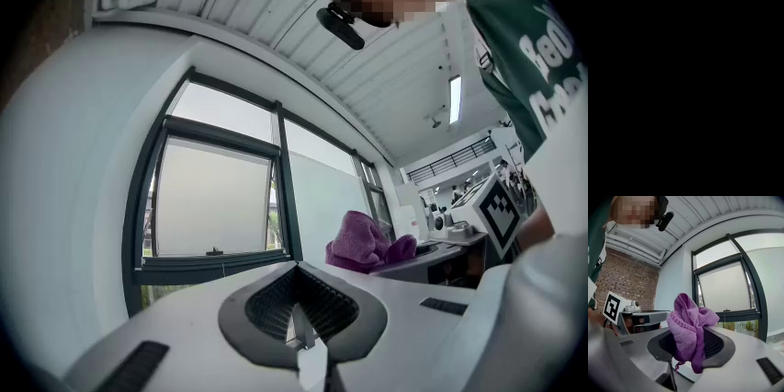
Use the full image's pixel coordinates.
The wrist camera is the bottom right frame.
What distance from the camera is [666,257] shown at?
5.344 ft

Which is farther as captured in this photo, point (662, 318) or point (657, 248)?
point (657, 248)

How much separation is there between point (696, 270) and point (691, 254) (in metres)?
0.54

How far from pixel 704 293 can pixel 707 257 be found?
800 mm

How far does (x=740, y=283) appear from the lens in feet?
2.09

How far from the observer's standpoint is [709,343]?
0.209 ft

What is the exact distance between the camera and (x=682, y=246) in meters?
1.23

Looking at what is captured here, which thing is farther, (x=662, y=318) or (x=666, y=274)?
(x=666, y=274)

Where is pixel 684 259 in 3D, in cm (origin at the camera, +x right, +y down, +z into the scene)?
(-3.5, -65.1, 100.0)

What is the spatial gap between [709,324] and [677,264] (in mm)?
1183

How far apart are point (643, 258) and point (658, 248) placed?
0.52m

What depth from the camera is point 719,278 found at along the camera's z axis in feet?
2.83

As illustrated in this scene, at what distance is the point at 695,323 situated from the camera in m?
0.08

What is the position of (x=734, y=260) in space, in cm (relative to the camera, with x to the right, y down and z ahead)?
(68.8, -50.5, 60.3)

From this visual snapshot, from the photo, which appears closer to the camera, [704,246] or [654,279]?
[704,246]

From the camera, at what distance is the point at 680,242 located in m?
1.17

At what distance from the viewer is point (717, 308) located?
86.1cm
